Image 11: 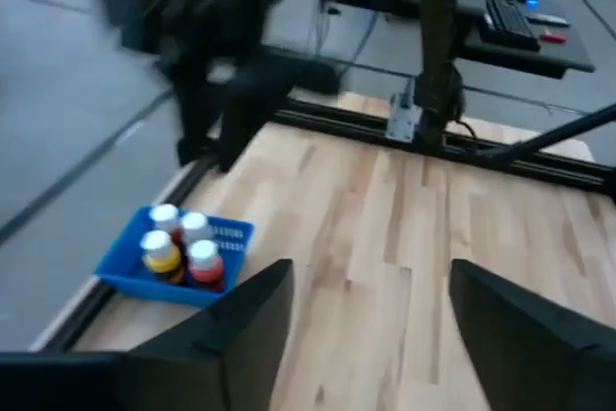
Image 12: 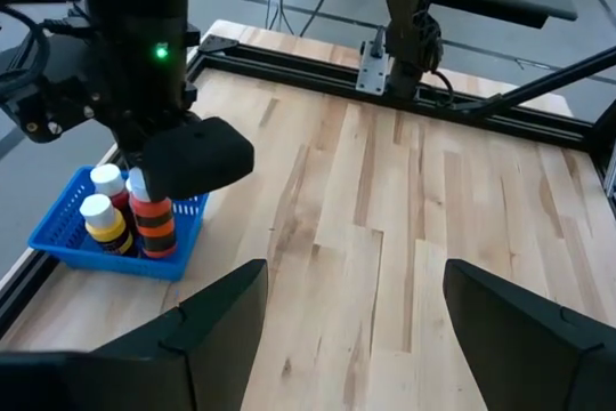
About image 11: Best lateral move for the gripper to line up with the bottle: left.
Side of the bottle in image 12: left.
